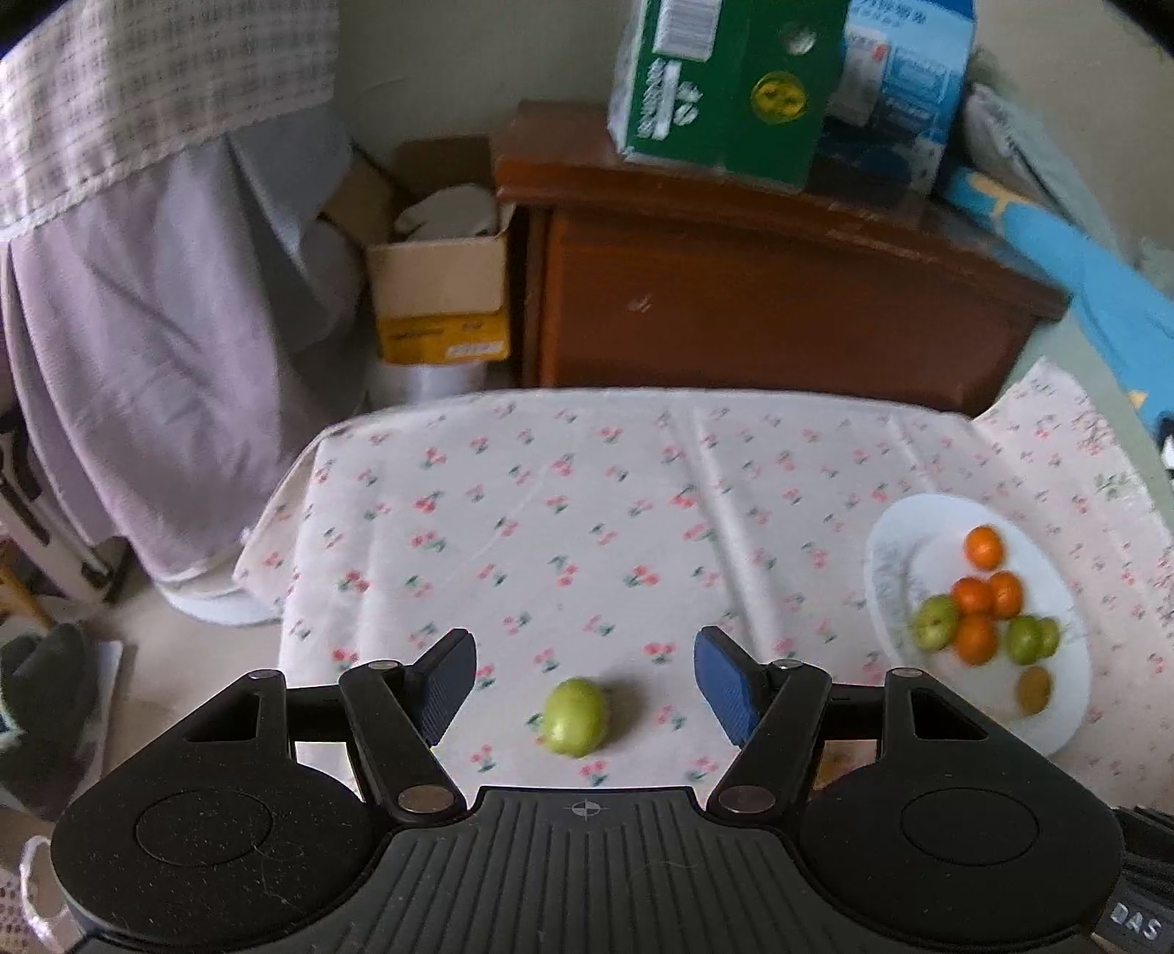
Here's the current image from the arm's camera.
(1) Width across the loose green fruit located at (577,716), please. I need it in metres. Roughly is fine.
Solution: 0.03 m
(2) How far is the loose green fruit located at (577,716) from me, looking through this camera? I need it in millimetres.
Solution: 212 mm
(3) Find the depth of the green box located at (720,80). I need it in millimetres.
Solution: 227 mm
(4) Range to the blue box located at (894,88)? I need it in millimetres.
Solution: 370 mm
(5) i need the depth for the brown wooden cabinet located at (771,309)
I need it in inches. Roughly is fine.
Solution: 14 in
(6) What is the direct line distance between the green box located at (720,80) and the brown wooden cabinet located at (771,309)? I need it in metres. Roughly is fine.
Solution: 0.17 m
